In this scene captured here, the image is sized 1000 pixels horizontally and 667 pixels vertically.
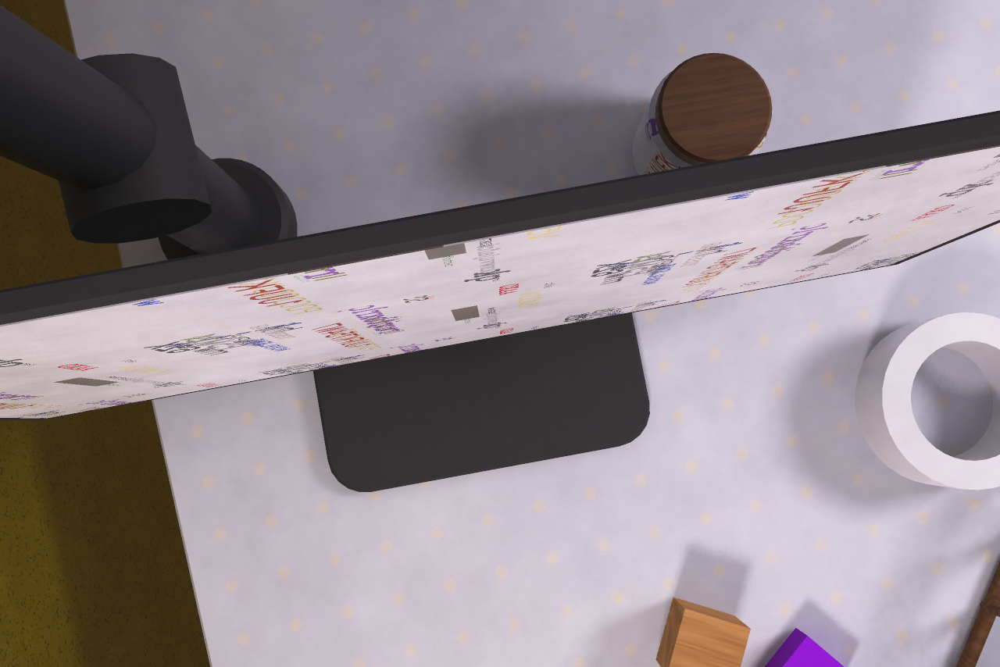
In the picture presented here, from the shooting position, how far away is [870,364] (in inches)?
25.75

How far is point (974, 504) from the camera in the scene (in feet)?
2.166

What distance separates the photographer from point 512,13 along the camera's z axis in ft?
2.274

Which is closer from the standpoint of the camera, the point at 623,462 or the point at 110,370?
the point at 110,370

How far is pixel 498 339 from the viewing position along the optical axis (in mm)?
661

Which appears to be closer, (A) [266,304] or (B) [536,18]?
(A) [266,304]

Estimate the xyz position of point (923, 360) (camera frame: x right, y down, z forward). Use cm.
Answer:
(26.9, 1.7, 62.1)

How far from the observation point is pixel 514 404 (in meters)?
0.657

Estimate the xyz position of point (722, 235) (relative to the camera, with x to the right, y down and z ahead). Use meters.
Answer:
(0.080, -0.035, 0.350)

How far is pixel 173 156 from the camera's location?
1.517 ft

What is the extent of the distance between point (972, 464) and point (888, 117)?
0.246 meters

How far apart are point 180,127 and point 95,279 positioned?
22.6cm

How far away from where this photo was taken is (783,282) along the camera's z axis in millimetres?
572

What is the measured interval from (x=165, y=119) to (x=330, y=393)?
245 mm

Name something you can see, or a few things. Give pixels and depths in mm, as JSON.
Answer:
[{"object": "monitor", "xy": [492, 296], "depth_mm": 401}]

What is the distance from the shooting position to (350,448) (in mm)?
655

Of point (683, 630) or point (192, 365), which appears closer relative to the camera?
point (192, 365)

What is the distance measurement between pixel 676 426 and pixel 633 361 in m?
0.054
